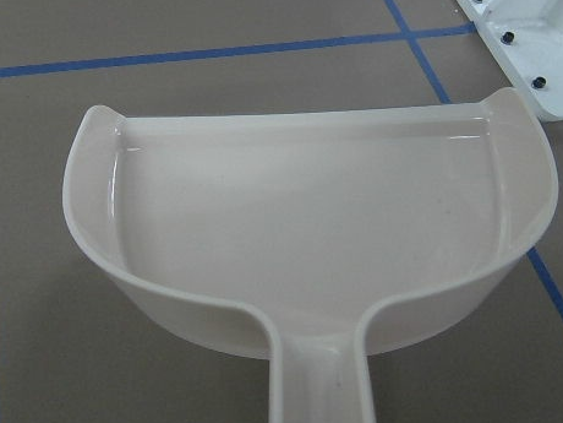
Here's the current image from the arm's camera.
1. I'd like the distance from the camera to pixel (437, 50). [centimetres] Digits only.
55.1
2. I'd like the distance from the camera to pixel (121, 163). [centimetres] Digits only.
30.8
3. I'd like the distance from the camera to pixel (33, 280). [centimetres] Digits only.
37.3
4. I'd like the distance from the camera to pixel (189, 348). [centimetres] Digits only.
36.8
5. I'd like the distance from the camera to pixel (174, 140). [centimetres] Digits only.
31.2
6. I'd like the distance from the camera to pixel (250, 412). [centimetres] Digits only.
35.5
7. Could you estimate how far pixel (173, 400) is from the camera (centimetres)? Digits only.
35.1
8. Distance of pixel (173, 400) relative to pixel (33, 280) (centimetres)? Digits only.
12.0
